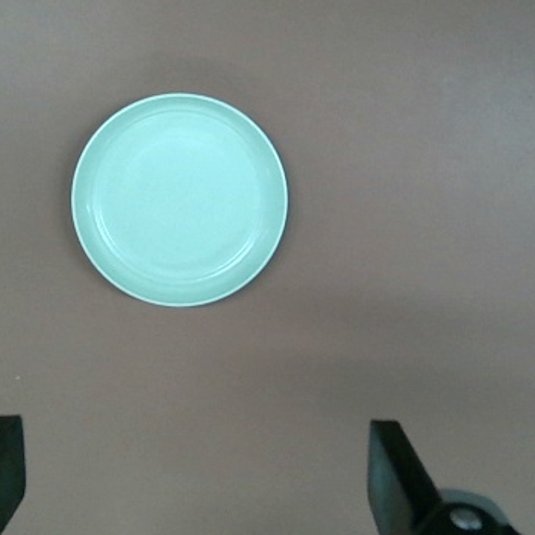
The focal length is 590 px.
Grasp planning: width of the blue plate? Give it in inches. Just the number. 7.8
